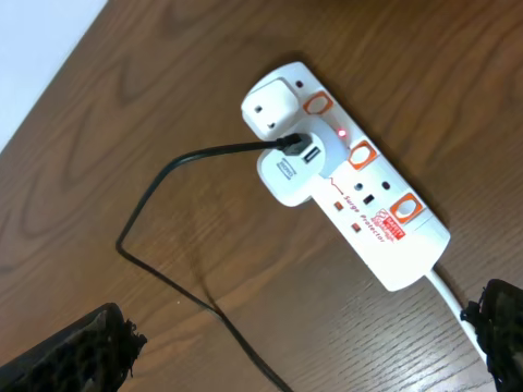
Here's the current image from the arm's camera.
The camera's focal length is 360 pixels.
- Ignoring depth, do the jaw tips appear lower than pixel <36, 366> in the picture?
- no
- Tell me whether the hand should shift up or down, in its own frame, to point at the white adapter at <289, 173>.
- down
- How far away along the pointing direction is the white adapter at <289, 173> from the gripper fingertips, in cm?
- 17.6 cm
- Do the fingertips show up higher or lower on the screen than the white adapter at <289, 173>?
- lower
